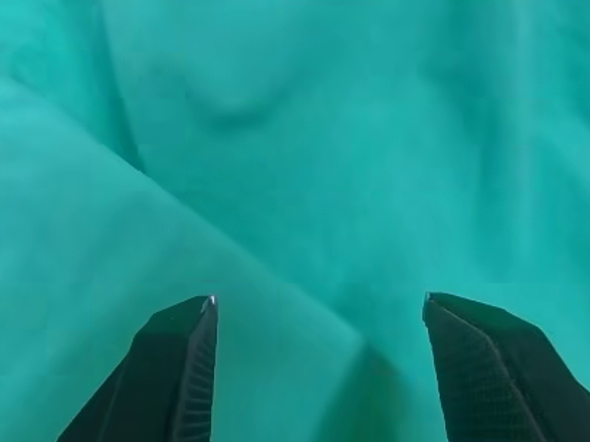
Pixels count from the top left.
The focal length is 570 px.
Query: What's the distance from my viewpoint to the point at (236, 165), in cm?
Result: The estimated depth of the point at (236, 165) from the camera is 12.2 centimetres.
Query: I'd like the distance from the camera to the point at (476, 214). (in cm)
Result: The camera is separated from the point at (476, 214) by 12.8 centimetres.
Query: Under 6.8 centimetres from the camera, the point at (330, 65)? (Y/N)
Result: N
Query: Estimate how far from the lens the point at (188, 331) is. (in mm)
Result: The range from the camera to the point at (188, 331) is 80 millimetres.
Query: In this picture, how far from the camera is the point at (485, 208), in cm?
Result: The point at (485, 208) appears at a camera distance of 12.8 centimetres.
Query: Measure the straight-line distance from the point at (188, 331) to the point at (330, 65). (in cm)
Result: In the real scene, the point at (188, 331) and the point at (330, 65) are separated by 7.6 centimetres, point to point.
